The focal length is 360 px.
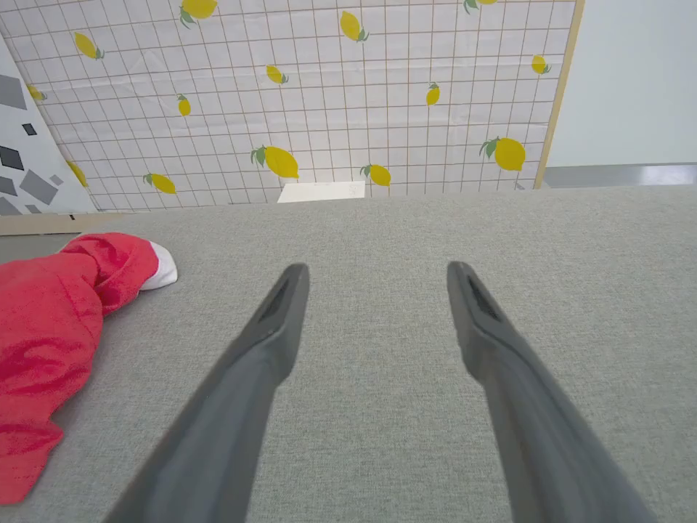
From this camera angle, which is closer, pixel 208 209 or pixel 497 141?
pixel 208 209

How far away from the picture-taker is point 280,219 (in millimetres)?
403

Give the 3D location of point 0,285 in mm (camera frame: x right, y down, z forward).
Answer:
(-237, 16, 242)

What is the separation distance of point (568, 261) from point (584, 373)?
11.5 cm

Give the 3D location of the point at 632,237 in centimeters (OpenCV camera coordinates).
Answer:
(27.0, -2.3, 31.9)

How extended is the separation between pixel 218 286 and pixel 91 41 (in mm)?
789

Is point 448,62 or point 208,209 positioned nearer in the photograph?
point 208,209

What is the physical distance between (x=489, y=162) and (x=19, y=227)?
1374 mm

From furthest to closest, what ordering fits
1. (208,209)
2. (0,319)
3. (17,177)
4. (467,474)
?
(17,177)
(208,209)
(0,319)
(467,474)

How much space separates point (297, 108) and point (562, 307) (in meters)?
0.74

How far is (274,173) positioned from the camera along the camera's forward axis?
3.046 feet

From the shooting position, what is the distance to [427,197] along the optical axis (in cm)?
42.4

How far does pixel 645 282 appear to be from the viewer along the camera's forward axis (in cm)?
27.1

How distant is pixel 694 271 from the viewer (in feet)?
0.91

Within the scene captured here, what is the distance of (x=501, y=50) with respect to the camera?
28.25 inches

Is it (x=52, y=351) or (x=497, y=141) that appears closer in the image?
(x=52, y=351)

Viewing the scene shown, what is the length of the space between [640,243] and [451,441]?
268 mm

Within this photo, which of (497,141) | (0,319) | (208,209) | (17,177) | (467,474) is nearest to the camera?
(467,474)

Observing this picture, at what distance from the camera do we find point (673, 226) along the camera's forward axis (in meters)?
0.33

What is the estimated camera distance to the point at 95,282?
11.33 inches

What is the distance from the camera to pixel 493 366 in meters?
0.07

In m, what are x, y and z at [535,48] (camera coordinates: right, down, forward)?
(0.396, -0.454, 0.710)

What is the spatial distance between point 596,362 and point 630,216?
217 millimetres
